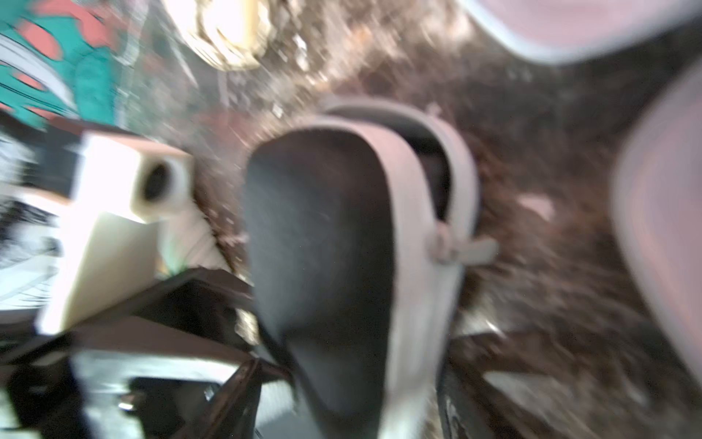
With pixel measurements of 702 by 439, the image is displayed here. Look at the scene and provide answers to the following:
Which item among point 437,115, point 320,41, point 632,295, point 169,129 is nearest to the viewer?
point 632,295

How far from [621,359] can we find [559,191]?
4.4 cm

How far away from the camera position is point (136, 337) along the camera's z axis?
0.09 m

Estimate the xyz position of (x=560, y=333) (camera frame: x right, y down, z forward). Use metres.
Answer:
(0.064, 0.030, 0.073)

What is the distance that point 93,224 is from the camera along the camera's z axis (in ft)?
0.30

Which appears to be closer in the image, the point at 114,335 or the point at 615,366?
the point at 615,366

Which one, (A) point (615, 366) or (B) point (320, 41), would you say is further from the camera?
(B) point (320, 41)

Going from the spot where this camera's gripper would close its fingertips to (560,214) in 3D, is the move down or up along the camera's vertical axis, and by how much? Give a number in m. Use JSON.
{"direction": "up", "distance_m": 0.053}

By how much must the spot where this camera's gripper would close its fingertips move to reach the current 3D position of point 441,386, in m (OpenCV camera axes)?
(0.033, 0.003, -0.007)

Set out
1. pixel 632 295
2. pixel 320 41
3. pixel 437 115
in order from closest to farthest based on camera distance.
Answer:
pixel 632 295, pixel 437 115, pixel 320 41

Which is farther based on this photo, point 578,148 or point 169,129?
point 169,129

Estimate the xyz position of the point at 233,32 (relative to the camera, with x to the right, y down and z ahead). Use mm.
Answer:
(-50, -80, 109)

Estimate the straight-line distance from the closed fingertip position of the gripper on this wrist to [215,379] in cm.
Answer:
4.9

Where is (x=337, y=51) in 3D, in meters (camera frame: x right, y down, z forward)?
(-0.004, -0.069, 0.104)

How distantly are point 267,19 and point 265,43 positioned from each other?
2.1cm

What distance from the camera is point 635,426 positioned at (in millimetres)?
66

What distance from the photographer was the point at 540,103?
0.212 ft

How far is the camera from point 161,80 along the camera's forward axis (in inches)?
10.66

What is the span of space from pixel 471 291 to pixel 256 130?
5.95 inches

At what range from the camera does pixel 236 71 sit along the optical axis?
0.530 ft

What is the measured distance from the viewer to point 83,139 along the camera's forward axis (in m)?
0.09

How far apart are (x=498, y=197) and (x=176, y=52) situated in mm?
288

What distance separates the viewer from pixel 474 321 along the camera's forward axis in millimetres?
91

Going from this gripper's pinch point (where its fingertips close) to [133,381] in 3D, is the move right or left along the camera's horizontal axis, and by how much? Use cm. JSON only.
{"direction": "left", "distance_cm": 8.1}

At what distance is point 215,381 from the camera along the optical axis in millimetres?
90

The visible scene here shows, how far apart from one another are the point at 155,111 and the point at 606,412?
442mm
